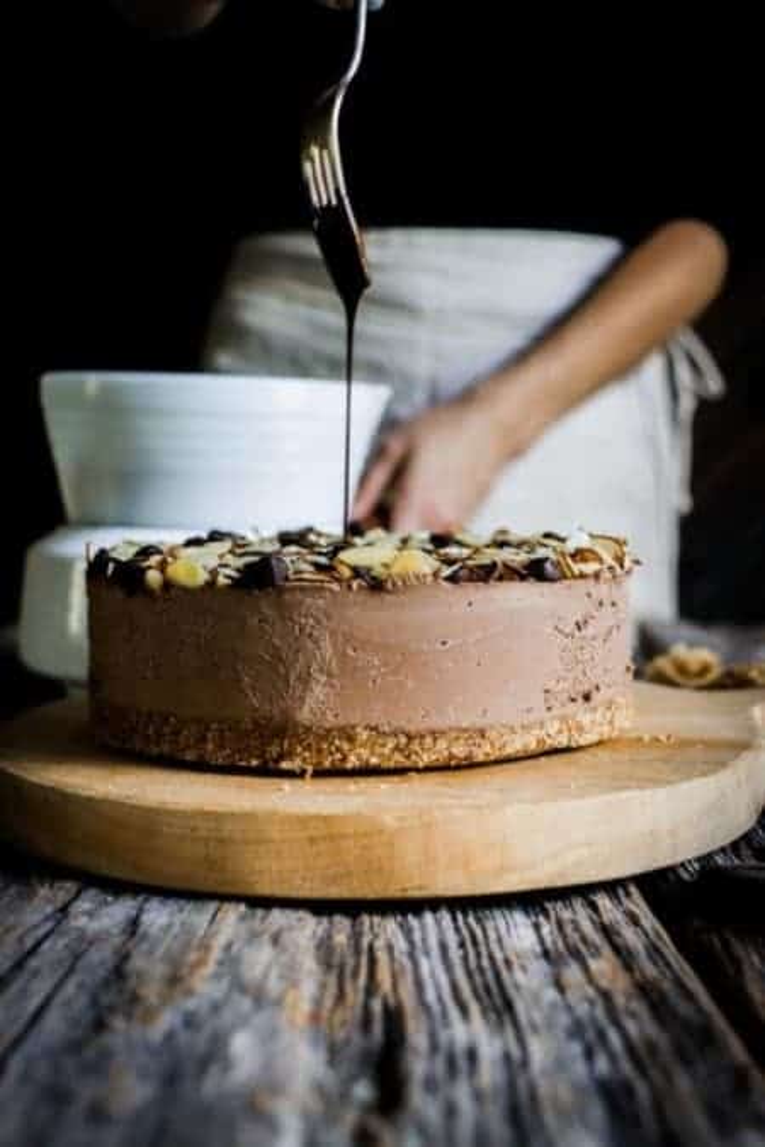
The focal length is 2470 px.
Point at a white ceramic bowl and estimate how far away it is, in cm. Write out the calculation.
Location: (206, 449)
Opposite edges: (53, 446), (366, 452)
Size in the image = √((366 − 53)² + (452 − 446)²) = 313 px
Real size ≈ 13.9 cm
Depth = focal length × real size / size in the image = 2470 × 13.9 / 313 = 109.7 cm
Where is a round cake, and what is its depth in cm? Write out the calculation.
Location: (359, 646)
Opposite edges: (94, 651), (629, 636)
Size in the image = √((629 − 94)² + (651 − 636)²) = 535 px
Real size ≈ 20.3 cm
Depth = focal length × real size / size in the image = 2470 × 20.3 / 535 = 93.7 cm
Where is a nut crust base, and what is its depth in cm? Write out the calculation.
Location: (351, 740)
Opposite edges: (101, 740), (626, 724)
Size in the image = √((626 − 101)² + (740 − 724)²) = 525 px
Real size ≈ 19.9 cm
Depth = focal length × real size / size in the image = 2470 × 19.9 / 525 = 93.6 cm
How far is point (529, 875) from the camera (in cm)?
85.0
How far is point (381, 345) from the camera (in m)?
1.502
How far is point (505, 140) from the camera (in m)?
1.562
